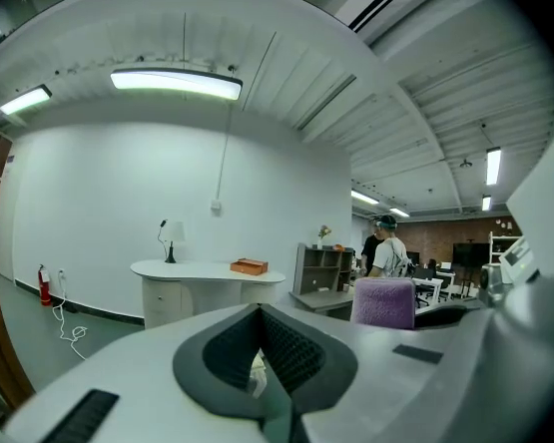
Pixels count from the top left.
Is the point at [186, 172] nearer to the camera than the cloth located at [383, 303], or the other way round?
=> the cloth located at [383, 303]
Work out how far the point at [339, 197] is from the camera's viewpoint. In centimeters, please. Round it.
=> approx. 218 cm
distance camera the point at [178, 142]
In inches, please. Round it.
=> approx. 51 in
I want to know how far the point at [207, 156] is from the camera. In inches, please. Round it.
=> approx. 56 in
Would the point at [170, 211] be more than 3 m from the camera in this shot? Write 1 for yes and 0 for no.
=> 0
